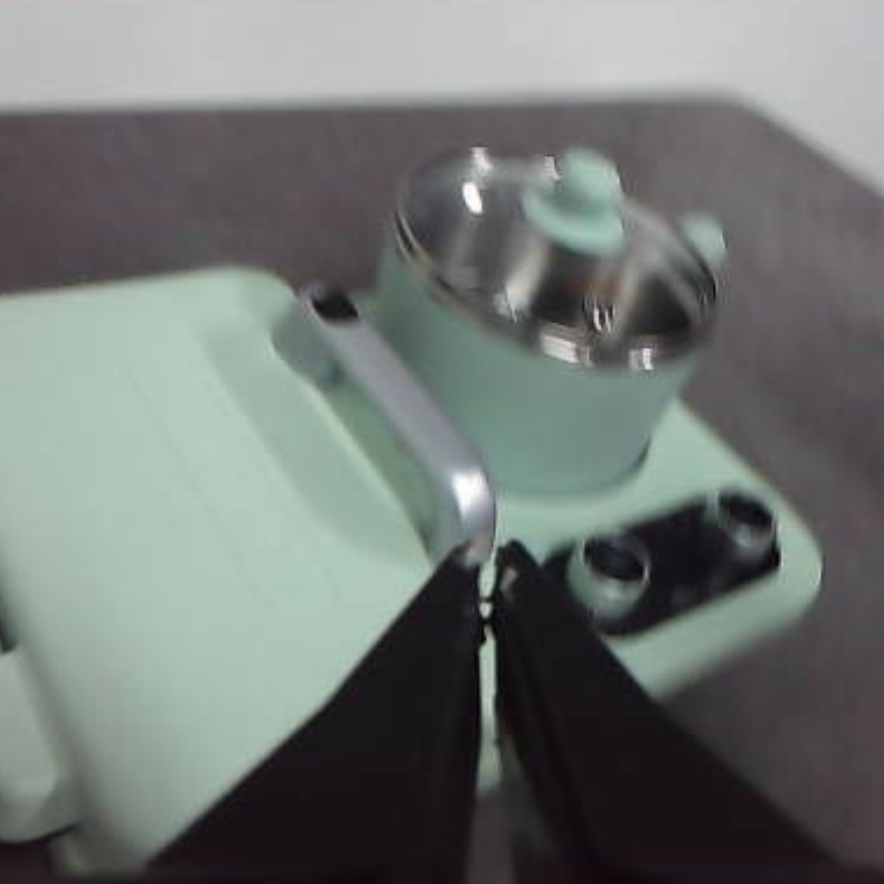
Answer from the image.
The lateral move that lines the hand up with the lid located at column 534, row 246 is 2.0 centimetres to the right.
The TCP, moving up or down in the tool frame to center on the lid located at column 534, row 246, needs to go 6.3 centimetres down.
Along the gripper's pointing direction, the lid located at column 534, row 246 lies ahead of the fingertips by 35.4 centimetres.
